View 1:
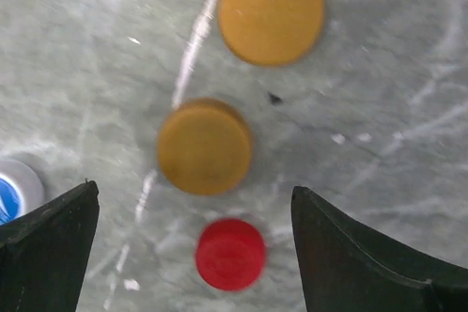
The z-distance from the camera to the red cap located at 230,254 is 18.2 centimetres.
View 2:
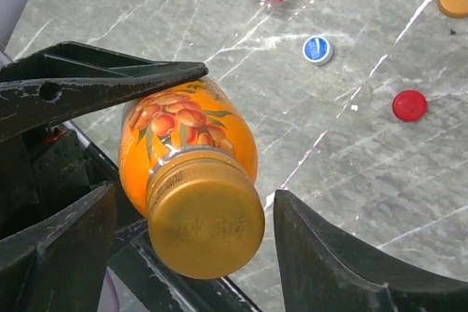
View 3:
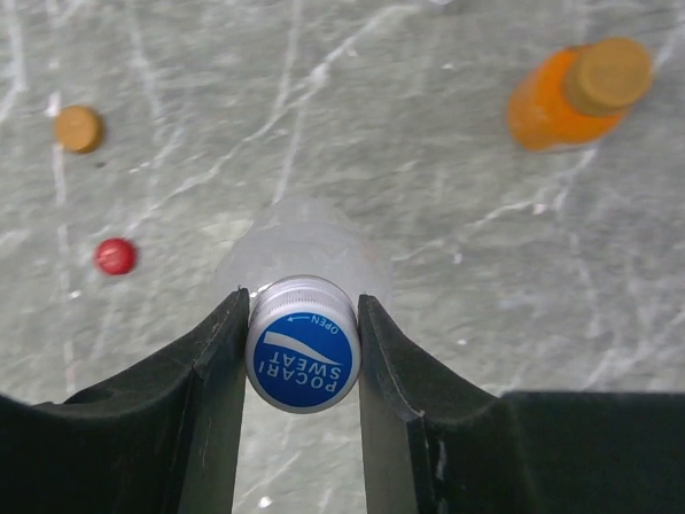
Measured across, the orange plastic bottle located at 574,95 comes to 5.9 centimetres.
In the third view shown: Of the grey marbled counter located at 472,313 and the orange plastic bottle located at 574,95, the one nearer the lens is the orange plastic bottle.
